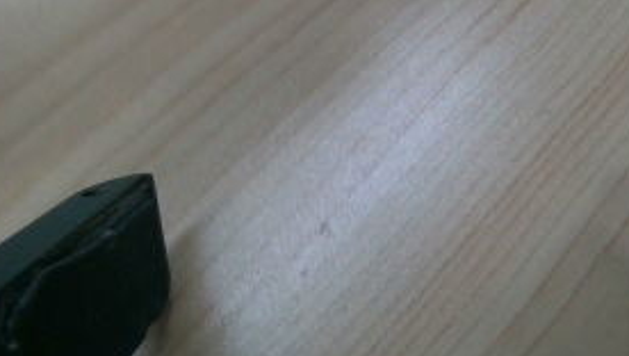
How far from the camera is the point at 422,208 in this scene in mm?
100

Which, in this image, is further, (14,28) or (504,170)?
(14,28)

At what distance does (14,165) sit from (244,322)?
0.206 ft

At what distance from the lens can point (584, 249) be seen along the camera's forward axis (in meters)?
0.092

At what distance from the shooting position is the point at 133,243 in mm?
79

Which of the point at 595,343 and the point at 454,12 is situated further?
the point at 454,12

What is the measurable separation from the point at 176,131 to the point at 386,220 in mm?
51

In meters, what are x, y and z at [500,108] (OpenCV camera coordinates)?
(0.042, -0.016, 0.108)

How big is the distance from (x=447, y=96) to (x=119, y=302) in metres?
0.078

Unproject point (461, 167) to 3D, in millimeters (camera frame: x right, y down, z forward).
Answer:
(31, -2, 103)

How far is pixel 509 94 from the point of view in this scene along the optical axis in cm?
10.9

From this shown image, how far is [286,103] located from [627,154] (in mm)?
76

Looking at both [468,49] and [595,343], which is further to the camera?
[468,49]

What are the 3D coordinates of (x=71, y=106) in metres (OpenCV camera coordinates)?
(-0.054, -0.016, 0.121)

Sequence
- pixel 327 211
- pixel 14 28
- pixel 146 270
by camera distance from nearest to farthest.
1. pixel 146 270
2. pixel 327 211
3. pixel 14 28

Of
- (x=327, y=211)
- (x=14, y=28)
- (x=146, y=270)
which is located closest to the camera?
(x=146, y=270)

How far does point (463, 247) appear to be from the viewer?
96 millimetres

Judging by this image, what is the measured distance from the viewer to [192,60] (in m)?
0.123

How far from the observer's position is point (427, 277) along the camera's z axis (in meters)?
0.094

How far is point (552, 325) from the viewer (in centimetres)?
8.7

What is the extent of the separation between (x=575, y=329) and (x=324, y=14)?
0.091 metres

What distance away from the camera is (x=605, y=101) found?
0.106 metres
